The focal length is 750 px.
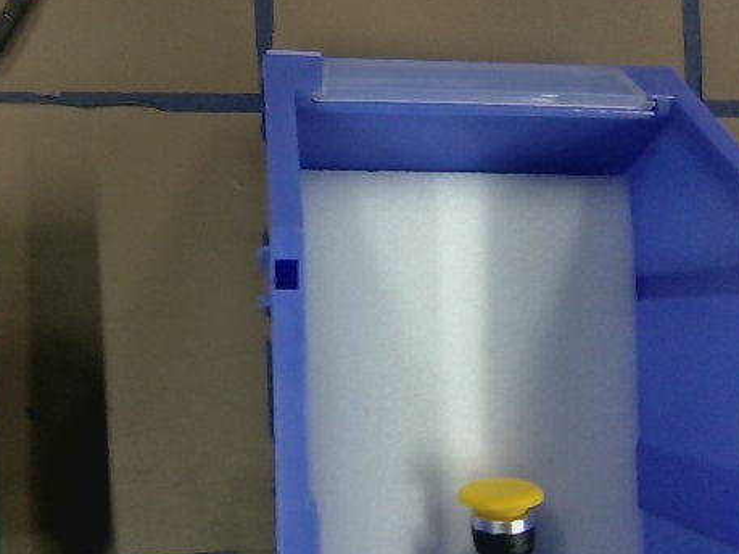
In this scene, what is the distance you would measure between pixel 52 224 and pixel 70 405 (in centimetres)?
9.3

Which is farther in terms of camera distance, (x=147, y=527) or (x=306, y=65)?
(x=147, y=527)

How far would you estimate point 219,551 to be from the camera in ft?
1.244

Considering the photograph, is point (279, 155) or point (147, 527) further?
point (147, 527)

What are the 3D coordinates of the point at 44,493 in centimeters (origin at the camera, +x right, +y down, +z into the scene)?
(-16.4, 10.9, 36.5)

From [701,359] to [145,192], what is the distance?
278 mm

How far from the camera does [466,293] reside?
1.228 ft

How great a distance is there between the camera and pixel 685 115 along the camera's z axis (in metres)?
0.348

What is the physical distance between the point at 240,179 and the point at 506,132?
5.40 inches

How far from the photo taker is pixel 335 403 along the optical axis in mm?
360

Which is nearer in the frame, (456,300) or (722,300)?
(722,300)

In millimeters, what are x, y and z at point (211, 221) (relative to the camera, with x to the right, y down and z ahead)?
(-83, -29, 389)

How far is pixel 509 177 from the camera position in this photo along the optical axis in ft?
1.257

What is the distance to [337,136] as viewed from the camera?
13.72 inches

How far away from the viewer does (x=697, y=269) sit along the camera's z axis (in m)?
0.339

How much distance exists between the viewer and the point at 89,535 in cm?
36.8

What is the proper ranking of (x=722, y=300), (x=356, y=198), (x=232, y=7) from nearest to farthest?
(x=722, y=300) < (x=356, y=198) < (x=232, y=7)

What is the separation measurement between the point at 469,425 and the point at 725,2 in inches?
11.15

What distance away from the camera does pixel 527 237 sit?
38.2cm

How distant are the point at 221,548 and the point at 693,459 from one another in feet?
0.762

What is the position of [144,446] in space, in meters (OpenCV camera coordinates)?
(-0.116, 0.087, 0.377)

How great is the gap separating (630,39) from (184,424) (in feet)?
1.055

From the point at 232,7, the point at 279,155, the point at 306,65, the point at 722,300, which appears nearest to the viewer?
the point at 279,155
